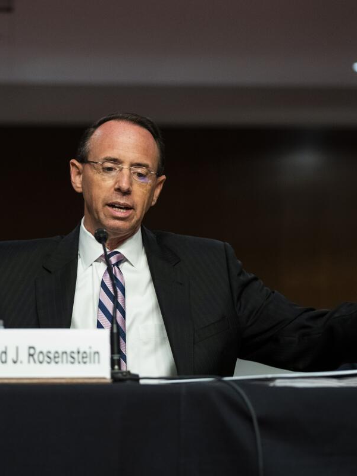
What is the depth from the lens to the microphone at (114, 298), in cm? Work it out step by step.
Edge pixels: (95, 231), (127, 380)
Actual size across the view: about 27.5 cm
Size in pixels = sqrt((127 - 95)^2 + (380 - 231)^2) = 152 px
Focal length: about 3040 px
Depth = focal length * actual size / size in pixels = 3040 * 27.5 / 152 = 550.0 cm
